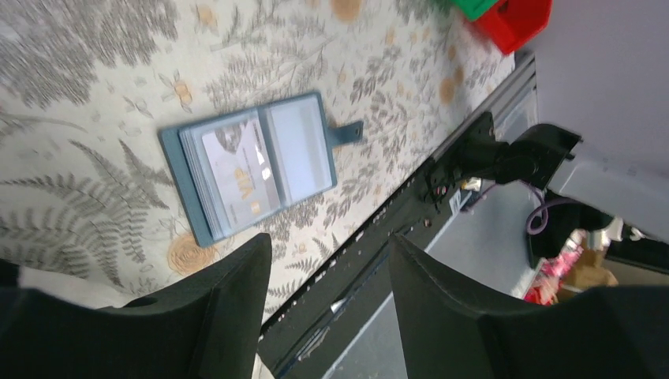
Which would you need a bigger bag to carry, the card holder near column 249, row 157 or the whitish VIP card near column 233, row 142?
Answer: The card holder
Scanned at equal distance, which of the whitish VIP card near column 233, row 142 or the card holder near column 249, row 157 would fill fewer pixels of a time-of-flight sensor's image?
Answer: The whitish VIP card
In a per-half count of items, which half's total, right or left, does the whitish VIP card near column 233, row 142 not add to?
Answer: Right
